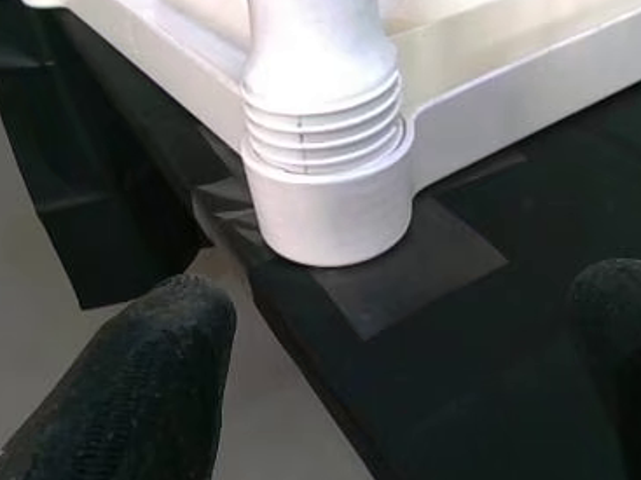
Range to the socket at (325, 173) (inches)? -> Estimated at 8.1 inches.
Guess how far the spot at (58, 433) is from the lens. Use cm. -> About 6.7 centimeters.
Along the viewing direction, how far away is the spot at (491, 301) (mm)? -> 218 millimeters, roughly.
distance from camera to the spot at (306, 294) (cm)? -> Around 22.9 centimeters.
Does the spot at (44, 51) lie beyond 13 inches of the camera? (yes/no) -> Yes
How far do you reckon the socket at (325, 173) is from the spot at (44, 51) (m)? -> Roughly 0.616 meters.
